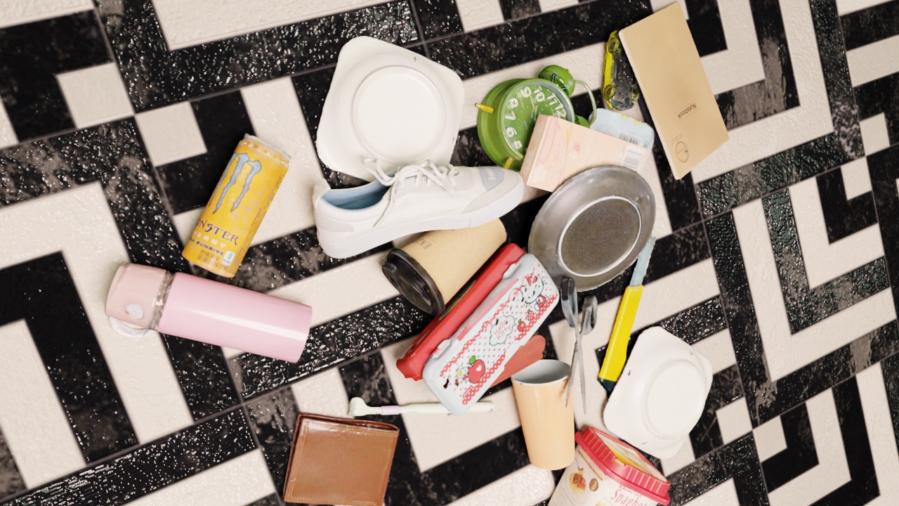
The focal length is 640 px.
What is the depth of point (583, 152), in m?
0.77
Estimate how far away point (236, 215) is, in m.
0.66
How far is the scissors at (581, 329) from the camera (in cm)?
80.8
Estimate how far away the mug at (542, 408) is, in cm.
82.0
